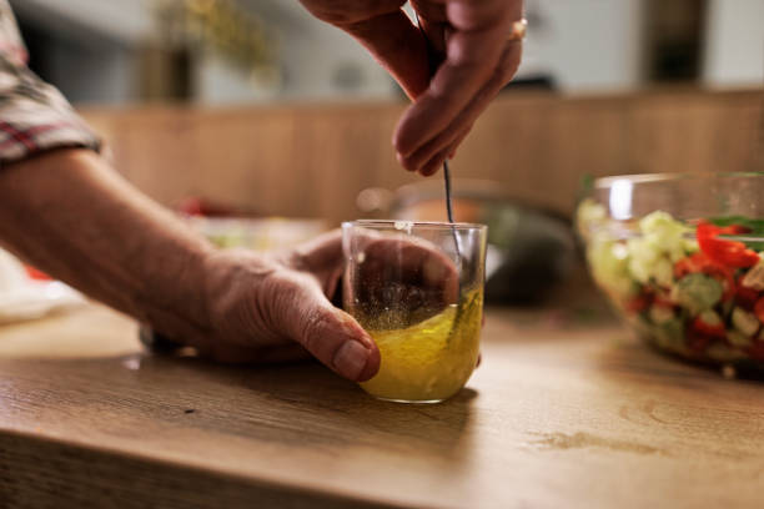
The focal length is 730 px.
**Question:** When you look at this photo, can you tell me which of the two, the red tomato piece at [724, 246] or the clear glass tumbler, is positioned farther away from the camera that took it?
**Answer:** red tomato piece

**Question:** Depth check: is the surface at [503, 15] in front of the surface at [227, 349] from the camera's point of view? (Y/N)
**Answer:** Y

**Question:** Depth-wise, which is further back, the surface at [356, 16] or the surface at [744, 205]?
**Answer:** surface at [744, 205]

